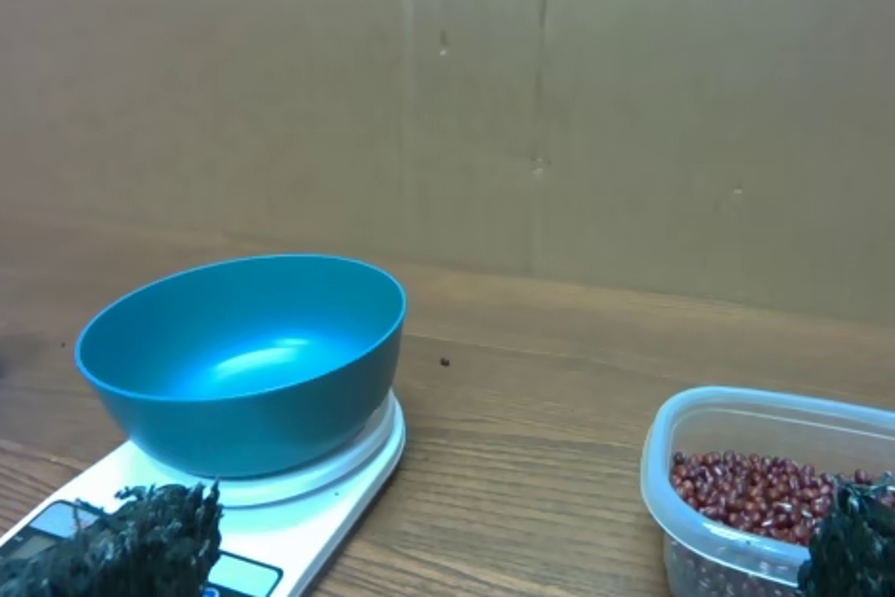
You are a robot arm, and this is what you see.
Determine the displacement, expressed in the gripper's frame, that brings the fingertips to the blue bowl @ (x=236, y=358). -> left: 7.3 in, down: 5.3 in and forward: 10.7 in
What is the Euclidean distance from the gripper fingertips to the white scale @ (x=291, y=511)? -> approx 10.2 in
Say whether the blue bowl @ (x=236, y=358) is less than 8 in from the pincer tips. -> no
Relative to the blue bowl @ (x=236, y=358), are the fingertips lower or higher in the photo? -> lower
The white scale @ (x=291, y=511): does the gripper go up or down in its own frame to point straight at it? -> down
